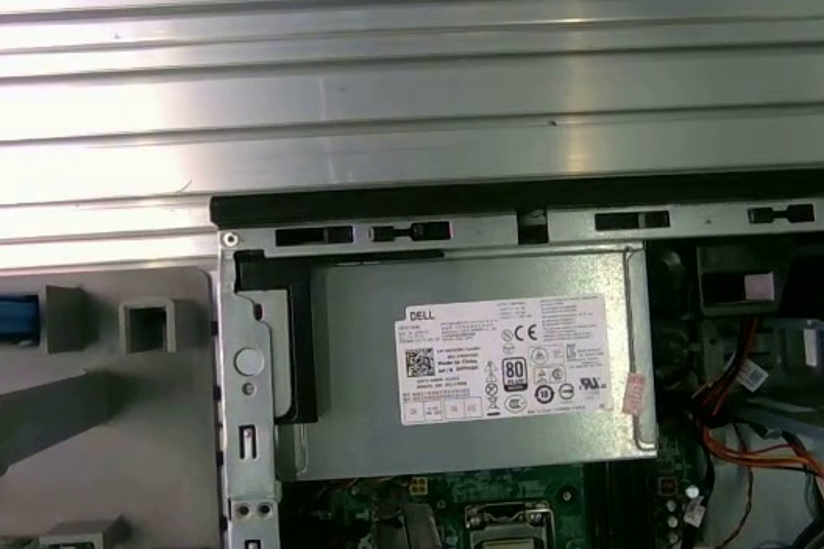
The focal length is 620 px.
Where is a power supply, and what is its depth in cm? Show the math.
Pixel: (476, 362)
Endpoints: (316, 365), (648, 345)
Size in pixels = √((648 - 316)² + (365 - 345)²) = 333 px
Real size ≈ 12.0 cm
Depth = focal length × real size / size in pixels = 620 × 12.0 / 333 = 22.3 cm
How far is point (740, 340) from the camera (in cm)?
32.3
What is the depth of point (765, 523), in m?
0.361
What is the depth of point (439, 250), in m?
0.215
